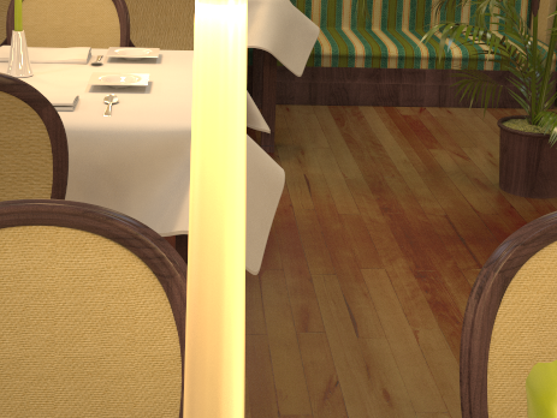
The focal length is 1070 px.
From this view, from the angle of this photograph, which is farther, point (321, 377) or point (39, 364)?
point (321, 377)

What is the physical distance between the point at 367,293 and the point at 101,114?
128cm

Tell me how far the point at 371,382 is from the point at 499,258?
161 cm

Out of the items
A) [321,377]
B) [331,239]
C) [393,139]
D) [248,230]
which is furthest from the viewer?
[393,139]

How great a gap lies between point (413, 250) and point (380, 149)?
1.40m

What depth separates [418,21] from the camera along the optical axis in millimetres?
6677

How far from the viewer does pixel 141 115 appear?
2.65 meters

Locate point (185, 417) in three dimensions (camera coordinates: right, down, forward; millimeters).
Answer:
(-31, 70, 362)

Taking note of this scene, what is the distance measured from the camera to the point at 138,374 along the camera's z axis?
4.55ft

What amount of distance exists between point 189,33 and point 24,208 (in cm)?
335

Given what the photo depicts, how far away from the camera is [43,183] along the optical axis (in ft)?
7.59

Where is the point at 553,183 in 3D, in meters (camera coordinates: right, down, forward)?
(1.19, -0.11, 4.58)

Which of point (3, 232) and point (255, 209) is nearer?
point (3, 232)

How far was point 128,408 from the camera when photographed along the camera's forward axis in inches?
54.8

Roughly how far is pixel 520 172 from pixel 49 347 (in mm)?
3493

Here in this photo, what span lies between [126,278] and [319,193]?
321cm

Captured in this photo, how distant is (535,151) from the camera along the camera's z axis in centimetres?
452

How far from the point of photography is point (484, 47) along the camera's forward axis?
6.21m

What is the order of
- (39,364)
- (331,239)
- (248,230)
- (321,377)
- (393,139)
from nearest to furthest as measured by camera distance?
(39,364) → (248,230) → (321,377) → (331,239) → (393,139)

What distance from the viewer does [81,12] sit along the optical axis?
384cm

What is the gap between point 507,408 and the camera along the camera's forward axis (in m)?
1.43

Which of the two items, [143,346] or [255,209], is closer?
[143,346]

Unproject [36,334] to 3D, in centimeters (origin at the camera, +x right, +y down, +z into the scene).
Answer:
(-31, 16, 137)
